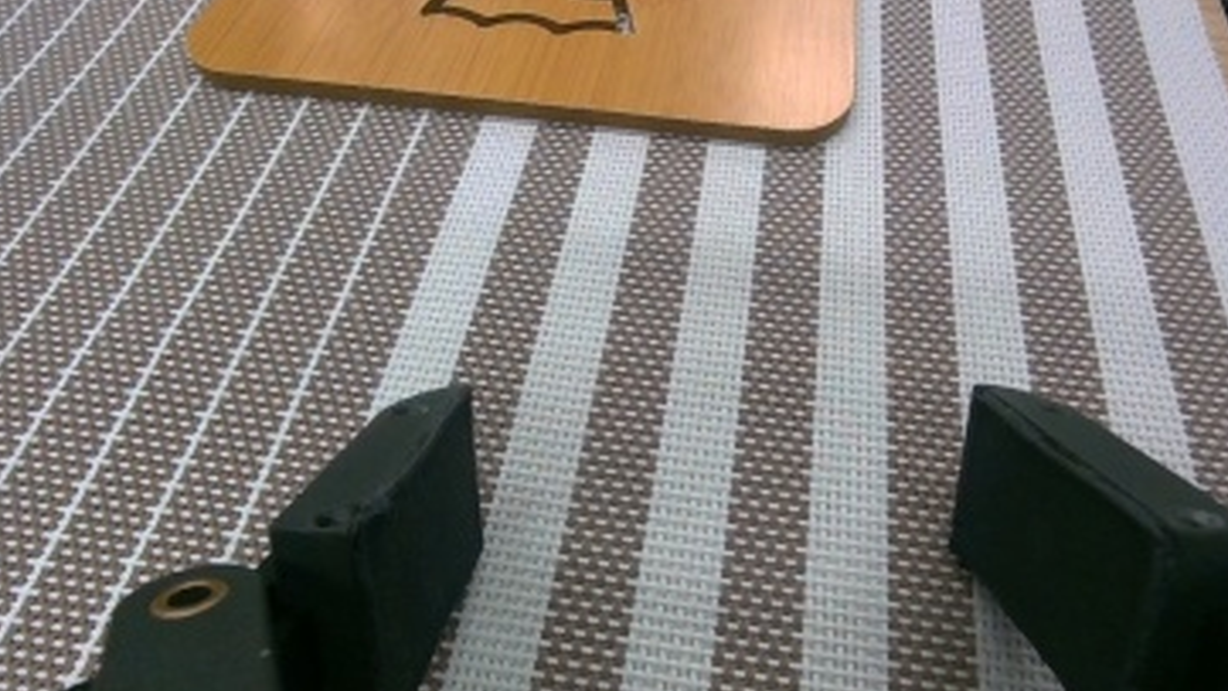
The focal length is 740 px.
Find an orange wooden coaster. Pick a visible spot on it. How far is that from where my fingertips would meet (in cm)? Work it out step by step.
Where the fingertips would meet: pixel (716, 447), depth ≈ 11.2 cm
Orange wooden coaster: pixel (712, 59), depth ≈ 15.2 cm
Ahead = object depth − fingertip depth = 15.2 − 11.2 = 4.0 cm
Right of the fingertips ≈ 0.3 cm
Down from the fingertips ≈ -7.7 cm
Distance = √(ahead² + right² + down²) = √(4.0² + 0.3² + (-7.7)²) = 8.7 cm
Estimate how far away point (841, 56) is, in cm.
15.3
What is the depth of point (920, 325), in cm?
12.3
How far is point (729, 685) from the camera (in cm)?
9.5
